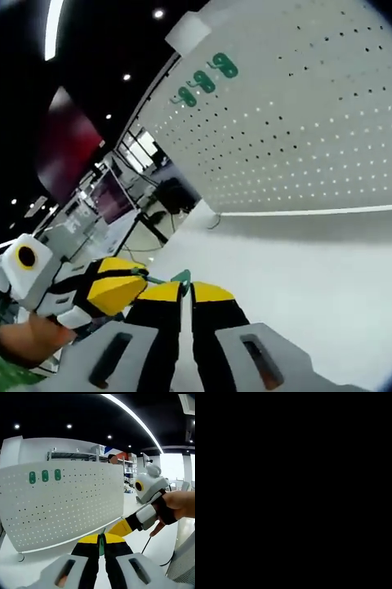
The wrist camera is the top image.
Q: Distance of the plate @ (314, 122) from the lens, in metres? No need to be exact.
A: Estimated at 0.19 metres.
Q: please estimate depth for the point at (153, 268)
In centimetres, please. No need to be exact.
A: 53 centimetres from the camera.
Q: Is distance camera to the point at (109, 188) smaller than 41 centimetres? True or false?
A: false
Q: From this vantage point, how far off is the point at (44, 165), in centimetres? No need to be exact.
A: Around 64 centimetres.
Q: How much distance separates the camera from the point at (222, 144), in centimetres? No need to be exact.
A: The depth is 33 centimetres.
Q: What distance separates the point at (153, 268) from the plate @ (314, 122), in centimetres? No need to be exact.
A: It comes to 57 centimetres.
